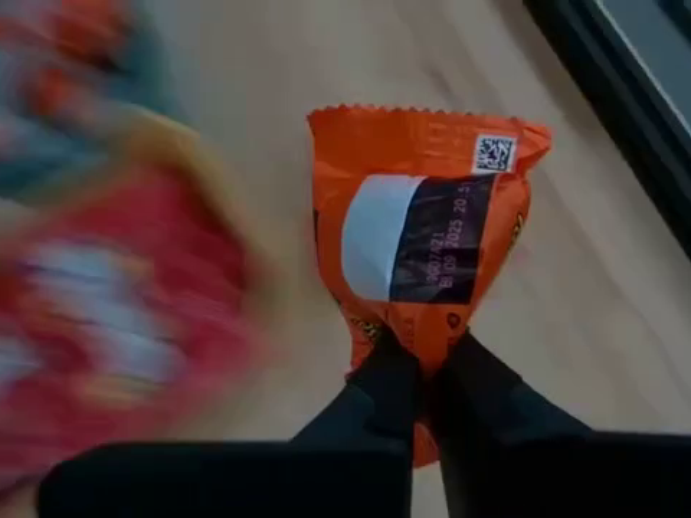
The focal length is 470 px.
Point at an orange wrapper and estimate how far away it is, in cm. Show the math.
Location: (421, 171)
Opposite edges: (411, 350), (431, 112)
Size in pixels = √((431 - 411)² + (350 - 112)²) = 239 px
Physical size ≈ 4.6 cm
Distance from the camera = focal length · physical size / size in pixels = 470 · 4.6 / 239 = 9.0 cm
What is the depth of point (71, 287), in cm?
14.4
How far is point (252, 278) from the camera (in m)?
0.157
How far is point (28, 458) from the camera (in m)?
0.138
